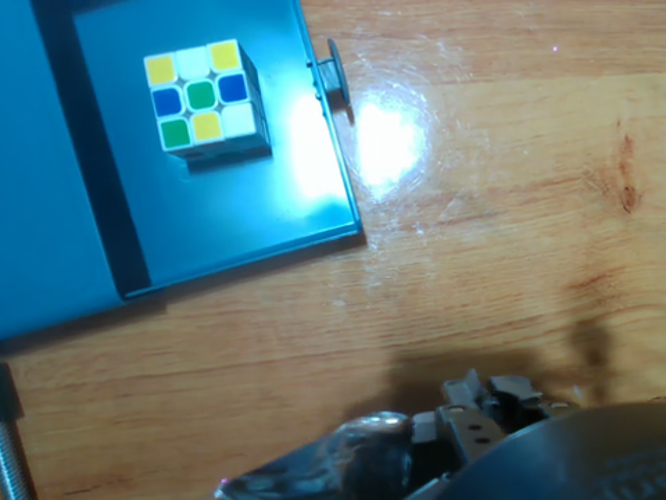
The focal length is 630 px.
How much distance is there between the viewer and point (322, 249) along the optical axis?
0.429 meters

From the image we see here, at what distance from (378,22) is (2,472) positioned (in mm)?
387

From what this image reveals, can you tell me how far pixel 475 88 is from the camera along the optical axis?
1.372 ft

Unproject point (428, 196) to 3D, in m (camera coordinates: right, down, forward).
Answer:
(0.064, -0.036, 0.423)

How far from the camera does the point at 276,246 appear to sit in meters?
0.425

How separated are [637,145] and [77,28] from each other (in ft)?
1.248

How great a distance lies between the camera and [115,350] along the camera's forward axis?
442 millimetres

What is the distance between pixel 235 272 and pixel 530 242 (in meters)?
0.202

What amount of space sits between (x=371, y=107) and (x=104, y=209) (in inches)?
7.10

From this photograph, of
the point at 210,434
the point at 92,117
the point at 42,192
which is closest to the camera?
the point at 42,192

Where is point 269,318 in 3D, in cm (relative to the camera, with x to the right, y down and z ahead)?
(-4.3, 4.7, 43.3)

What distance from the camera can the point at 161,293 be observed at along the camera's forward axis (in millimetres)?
438

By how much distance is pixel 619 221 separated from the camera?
0.412 meters

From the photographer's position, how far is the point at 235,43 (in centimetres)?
36.8

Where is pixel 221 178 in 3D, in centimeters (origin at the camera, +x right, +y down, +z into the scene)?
(-7.5, -4.8, 43.0)

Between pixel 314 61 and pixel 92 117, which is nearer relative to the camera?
pixel 314 61

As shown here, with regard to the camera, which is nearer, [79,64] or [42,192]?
[42,192]

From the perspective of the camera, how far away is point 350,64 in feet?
1.393

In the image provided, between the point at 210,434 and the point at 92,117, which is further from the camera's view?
the point at 210,434

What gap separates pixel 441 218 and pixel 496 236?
0.127ft

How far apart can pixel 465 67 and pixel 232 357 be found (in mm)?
252

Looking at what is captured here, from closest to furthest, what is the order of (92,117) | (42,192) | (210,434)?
1. (42,192)
2. (92,117)
3. (210,434)

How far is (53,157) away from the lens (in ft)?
1.188
